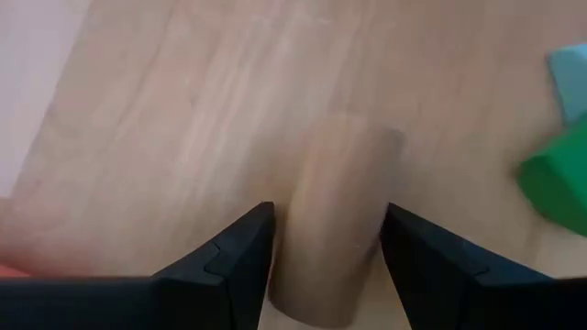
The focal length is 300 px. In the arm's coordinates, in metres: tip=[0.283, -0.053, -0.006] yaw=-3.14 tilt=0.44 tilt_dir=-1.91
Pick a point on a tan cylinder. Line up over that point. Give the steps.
Tan cylinder: at (339, 165)
Going straight down, the gripper lands at: (323, 220)
Offset right in the image ≈ 0.000 m
Offset up in the image ≈ 0.019 m
Image right, in the arm's axes = (cos(yaw), sin(yaw)) = (cos(-3.14), sin(-3.14)) = (-1.000, -0.002)
Image up, in the arm's axes = (-sin(yaw), cos(yaw)) = (0.002, -1.000)
Move = offset right × image right + offset up × image up = 0.000 × (-1.000, -0.002) + 0.019 × (0.002, -1.000) = (0.000, -0.019) m
New position = tip + move = (0.283, -0.053) + (0.000, -0.019) = (0.283, -0.072) m
Distance to move = √(0.000² + (-0.019)²) = 0.019 m
Lined up before moving (within 0.02 m)? 0.019 < 0.02, so yes
